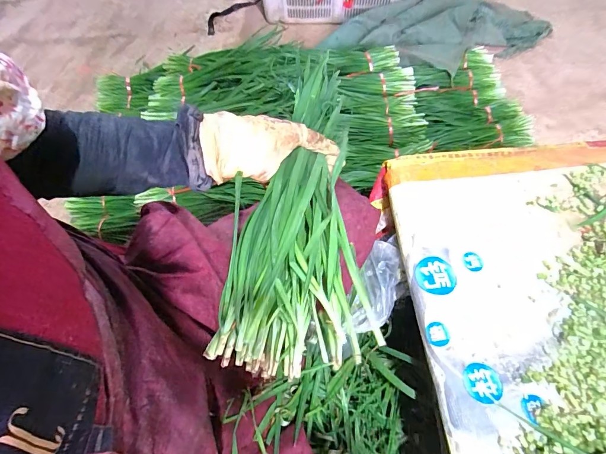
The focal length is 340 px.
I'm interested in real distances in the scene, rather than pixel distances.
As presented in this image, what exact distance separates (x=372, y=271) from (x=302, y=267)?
236mm

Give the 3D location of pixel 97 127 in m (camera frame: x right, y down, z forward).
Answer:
(-0.188, -0.091, 0.311)

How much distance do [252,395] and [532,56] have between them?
4.846 ft

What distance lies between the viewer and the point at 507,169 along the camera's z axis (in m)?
0.558

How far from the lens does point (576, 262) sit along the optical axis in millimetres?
460

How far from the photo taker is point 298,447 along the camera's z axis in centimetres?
36.8

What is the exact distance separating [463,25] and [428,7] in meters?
0.159

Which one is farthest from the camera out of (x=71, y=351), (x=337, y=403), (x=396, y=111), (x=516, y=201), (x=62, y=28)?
(x=62, y=28)

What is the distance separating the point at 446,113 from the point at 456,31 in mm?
535

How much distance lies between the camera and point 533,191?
0.531 metres

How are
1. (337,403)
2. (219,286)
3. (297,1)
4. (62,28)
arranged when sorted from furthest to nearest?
(62,28)
(297,1)
(337,403)
(219,286)

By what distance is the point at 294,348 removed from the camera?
0.311 m

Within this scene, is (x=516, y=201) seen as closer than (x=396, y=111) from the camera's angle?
Yes

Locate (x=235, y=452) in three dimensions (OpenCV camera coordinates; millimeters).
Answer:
(-74, 246, 371)

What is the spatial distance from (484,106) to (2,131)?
3.586 feet

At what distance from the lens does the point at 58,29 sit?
1.446m

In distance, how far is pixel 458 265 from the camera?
1.538 ft

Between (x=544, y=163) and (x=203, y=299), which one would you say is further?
(x=544, y=163)

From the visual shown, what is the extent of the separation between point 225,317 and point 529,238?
0.438 m

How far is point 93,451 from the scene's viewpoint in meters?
0.165

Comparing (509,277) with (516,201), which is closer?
(509,277)

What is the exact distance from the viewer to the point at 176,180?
33.9cm

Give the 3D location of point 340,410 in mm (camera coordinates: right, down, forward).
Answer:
(49, 242, 450)
